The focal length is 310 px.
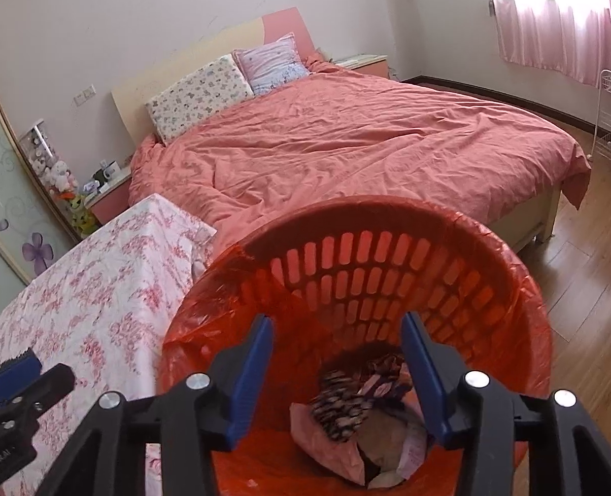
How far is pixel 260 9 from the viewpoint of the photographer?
1.829 metres

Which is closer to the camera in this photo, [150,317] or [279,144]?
[150,317]

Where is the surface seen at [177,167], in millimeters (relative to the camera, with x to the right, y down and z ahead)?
(-616, -379, 1366)

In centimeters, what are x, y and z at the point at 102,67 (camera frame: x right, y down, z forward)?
(-148.4, -125.4, 158.8)

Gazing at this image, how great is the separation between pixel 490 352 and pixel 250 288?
0.223 m

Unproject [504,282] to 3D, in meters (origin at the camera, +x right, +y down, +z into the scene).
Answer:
(0.134, 0.024, 0.181)

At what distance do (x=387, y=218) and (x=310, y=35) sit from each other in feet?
8.098

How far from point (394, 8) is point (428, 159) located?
248.2cm

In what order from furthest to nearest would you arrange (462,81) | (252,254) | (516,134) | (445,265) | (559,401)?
(462,81), (516,134), (252,254), (445,265), (559,401)

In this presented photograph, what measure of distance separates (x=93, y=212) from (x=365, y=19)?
103.61 inches

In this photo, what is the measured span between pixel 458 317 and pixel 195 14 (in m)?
2.426

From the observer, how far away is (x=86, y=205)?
5.616 feet

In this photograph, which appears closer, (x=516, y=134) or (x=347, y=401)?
(x=347, y=401)

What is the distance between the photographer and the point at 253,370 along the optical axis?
0.304ft

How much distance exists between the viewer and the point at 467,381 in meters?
0.069

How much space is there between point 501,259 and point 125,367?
0.300m

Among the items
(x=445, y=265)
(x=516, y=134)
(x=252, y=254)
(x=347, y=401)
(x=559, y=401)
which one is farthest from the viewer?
(x=516, y=134)

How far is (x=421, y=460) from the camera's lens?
9.91 inches

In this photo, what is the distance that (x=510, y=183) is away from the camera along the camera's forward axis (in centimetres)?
61.9

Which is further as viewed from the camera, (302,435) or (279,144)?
(279,144)

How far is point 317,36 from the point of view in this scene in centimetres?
211.2

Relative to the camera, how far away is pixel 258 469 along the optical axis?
0.200m

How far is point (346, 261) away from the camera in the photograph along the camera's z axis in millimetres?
324
